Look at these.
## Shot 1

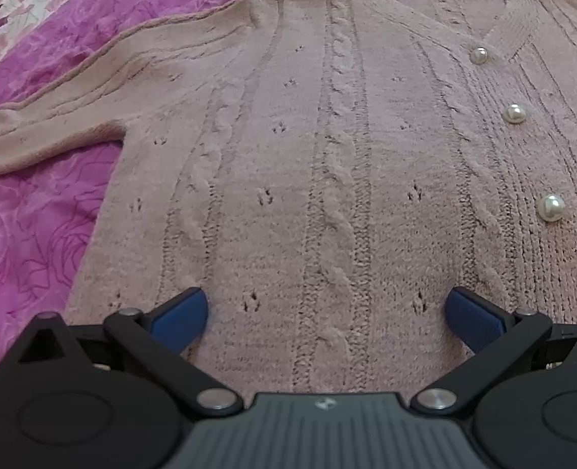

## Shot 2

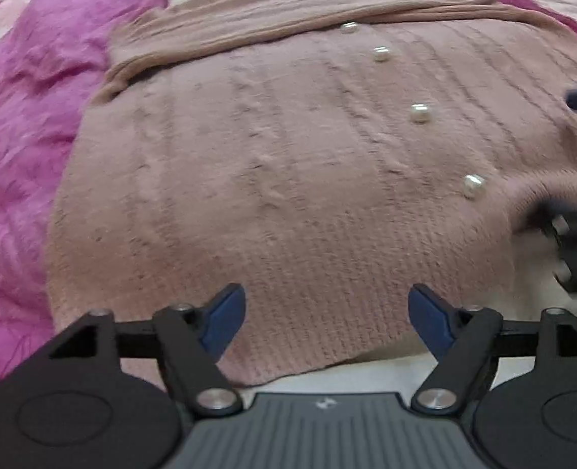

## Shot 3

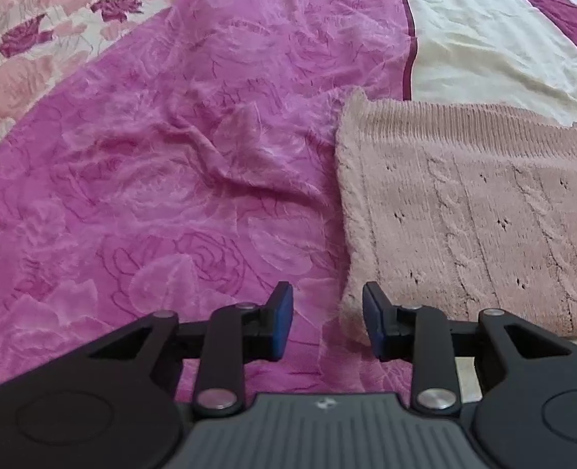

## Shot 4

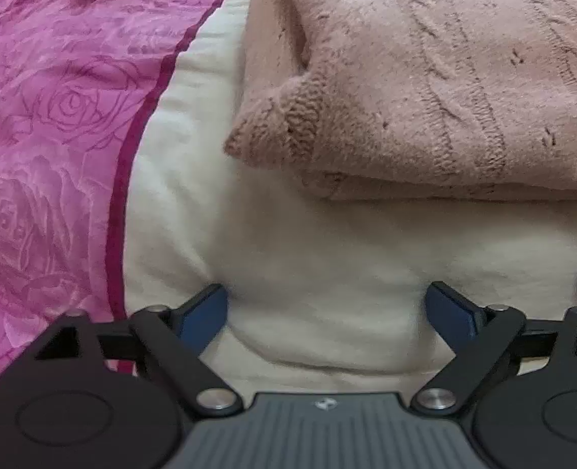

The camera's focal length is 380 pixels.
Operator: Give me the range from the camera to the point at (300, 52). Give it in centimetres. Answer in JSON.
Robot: {"result_cm": 13.9}
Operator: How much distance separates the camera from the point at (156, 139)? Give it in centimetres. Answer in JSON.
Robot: {"result_cm": 16.4}
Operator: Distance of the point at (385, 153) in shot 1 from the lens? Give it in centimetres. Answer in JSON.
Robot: {"result_cm": 17.9}
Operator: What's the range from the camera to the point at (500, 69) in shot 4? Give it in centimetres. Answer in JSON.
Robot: {"result_cm": 13.6}
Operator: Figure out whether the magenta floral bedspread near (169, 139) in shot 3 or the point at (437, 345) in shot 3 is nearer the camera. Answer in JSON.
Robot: {"result": "point at (437, 345) in shot 3"}
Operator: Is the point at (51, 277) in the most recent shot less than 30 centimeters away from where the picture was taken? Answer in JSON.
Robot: {"result": true}
